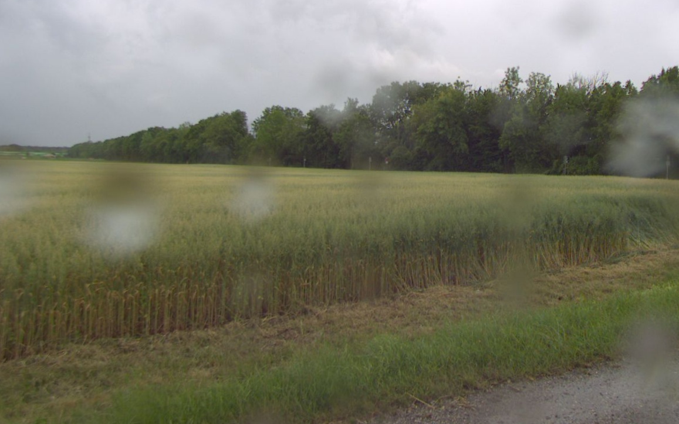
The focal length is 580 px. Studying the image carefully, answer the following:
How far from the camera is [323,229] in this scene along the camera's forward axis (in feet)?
24.3

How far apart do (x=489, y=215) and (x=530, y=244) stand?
2.71 feet

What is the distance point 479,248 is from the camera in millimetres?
9408

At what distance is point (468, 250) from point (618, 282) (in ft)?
7.26

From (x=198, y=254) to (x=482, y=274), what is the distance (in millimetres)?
4360

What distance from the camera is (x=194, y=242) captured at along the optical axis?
271 inches

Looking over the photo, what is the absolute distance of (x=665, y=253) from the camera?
10933mm

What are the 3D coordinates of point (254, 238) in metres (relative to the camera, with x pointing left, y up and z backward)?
(1.00, -0.31, -7.11)

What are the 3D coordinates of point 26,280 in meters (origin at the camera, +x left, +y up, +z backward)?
(2.89, -0.60, -5.76)

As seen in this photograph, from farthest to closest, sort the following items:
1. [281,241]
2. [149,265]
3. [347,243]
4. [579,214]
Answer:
[579,214]
[347,243]
[281,241]
[149,265]

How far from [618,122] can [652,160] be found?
7.21 meters

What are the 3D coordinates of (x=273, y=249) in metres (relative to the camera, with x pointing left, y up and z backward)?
(0.77, -0.43, -7.09)

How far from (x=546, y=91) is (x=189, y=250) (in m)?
76.9

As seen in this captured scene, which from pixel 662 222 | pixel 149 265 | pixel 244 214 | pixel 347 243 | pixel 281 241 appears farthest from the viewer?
pixel 662 222

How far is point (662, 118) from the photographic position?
58173mm

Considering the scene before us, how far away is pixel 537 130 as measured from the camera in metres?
71.2

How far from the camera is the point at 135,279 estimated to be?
625 cm

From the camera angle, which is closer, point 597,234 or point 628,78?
point 597,234

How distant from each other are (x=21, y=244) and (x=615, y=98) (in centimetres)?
6862

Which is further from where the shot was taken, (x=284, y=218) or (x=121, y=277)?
(x=284, y=218)

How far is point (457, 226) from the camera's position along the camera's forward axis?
8573mm

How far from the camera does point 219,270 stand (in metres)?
7.11

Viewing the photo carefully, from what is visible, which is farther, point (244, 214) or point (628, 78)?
point (628, 78)
